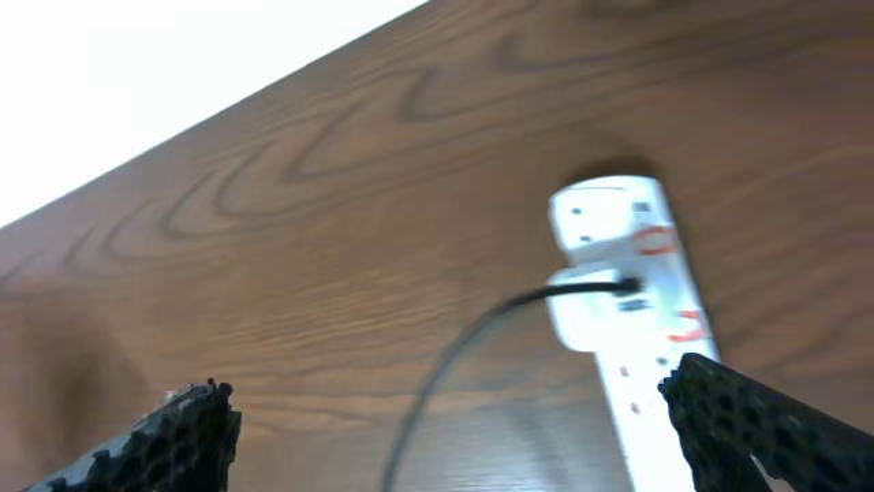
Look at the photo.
State the distance between the gripper fingertips and the white adapter @ x=642, y=328.
Answer:
The gap from the gripper tips to the white adapter @ x=642, y=328 is around 19.3 centimeters.
